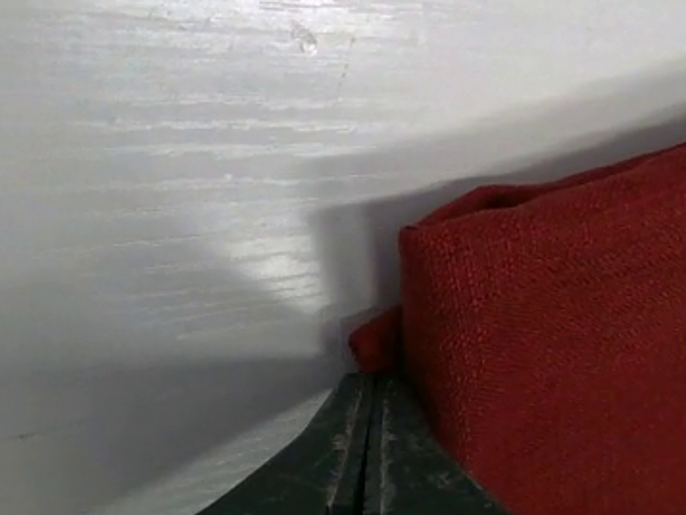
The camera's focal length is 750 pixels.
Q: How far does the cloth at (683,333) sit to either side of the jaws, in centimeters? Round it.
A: right 8 cm
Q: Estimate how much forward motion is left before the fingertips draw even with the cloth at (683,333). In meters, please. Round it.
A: 0.04 m
